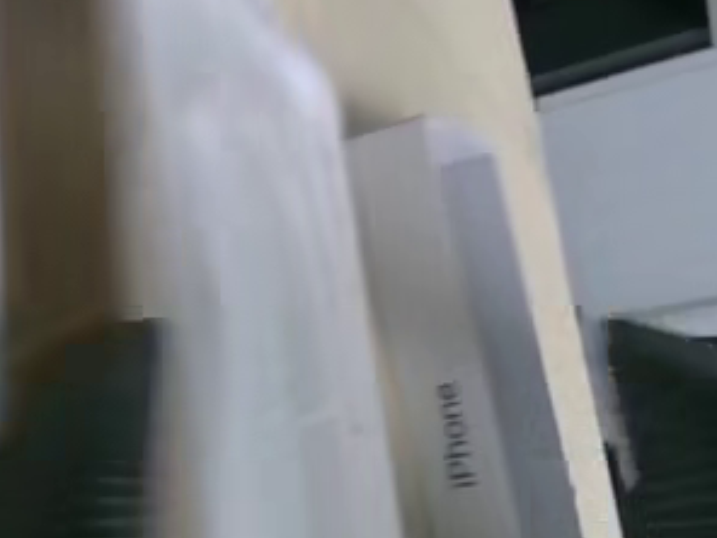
The distance separating point (408, 279) and the lid at pixel (485, 473) is roughly 2.5 inches.
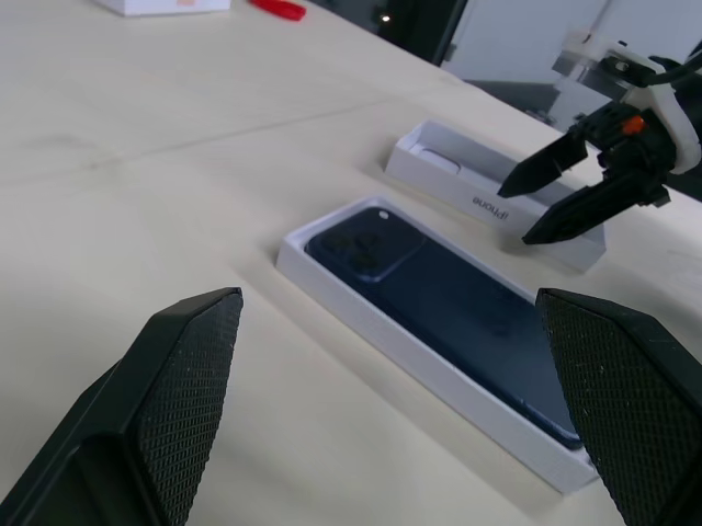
The distance separating the lid at pixel (484, 190) and point (453, 489) is roughly 9.0 inches.
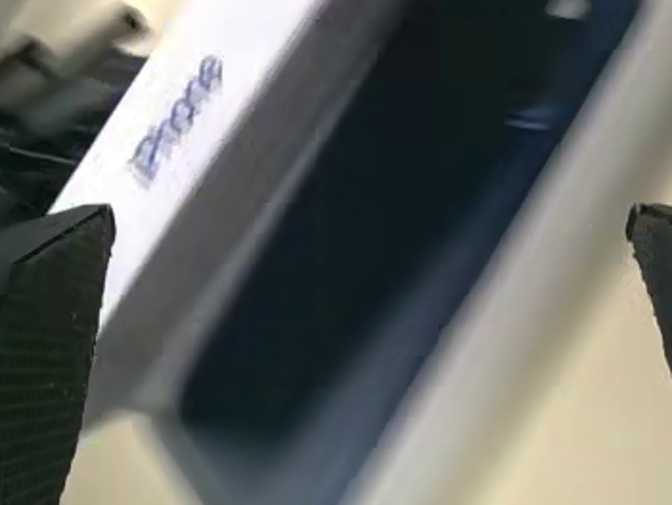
The distance separating point (64, 437) and point (223, 39) is roughly 4.3 inches.
